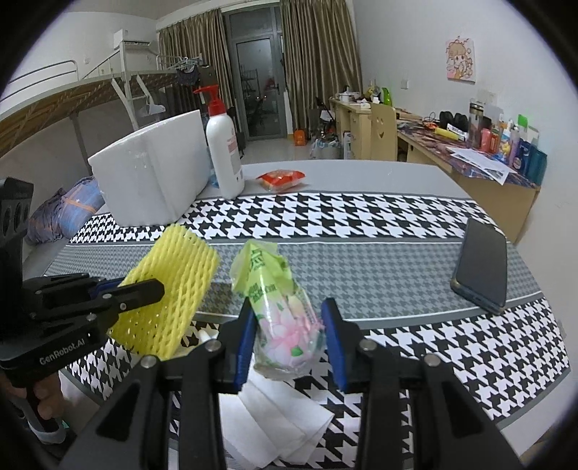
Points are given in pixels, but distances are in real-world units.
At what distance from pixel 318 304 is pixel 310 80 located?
3.742 meters

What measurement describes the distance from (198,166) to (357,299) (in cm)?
36.8

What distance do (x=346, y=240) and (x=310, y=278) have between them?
73 mm

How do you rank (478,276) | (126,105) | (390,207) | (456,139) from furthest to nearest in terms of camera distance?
(126,105) > (456,139) > (390,207) > (478,276)

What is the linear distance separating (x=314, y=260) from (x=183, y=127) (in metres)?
0.315

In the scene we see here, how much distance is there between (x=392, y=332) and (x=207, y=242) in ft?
0.803

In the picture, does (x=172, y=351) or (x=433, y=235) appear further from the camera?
(x=433, y=235)

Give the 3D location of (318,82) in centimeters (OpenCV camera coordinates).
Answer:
(46.1, -261.4, 282.4)

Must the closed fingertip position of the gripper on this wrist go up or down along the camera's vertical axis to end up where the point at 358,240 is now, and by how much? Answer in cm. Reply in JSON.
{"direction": "up", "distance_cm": 4.3}

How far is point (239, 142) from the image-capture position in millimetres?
3106

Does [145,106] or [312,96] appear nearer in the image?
[145,106]

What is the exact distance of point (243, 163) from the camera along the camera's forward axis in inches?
108.08

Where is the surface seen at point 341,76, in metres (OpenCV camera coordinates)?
(0.835, -2.712, 2.701)

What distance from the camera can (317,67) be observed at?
2.639 m

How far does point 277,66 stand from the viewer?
278.6 centimetres

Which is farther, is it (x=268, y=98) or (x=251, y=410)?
(x=268, y=98)

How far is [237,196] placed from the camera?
376 millimetres

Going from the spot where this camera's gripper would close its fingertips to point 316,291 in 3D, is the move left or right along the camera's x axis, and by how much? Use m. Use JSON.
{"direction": "right", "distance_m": 0.025}

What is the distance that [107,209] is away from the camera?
0.444 metres

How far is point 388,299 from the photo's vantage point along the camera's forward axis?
0.191 m

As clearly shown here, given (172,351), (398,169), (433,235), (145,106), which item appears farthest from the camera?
(145,106)

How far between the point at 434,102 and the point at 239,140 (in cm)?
278.8

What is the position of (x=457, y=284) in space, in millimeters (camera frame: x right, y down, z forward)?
(172, 39, 177)

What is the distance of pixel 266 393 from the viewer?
0.125 metres

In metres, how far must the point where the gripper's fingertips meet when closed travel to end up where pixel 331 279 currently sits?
0.097

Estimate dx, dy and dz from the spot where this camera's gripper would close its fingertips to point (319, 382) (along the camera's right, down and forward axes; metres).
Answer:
(0.022, 0.065, 0.013)

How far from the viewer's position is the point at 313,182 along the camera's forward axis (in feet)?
1.279
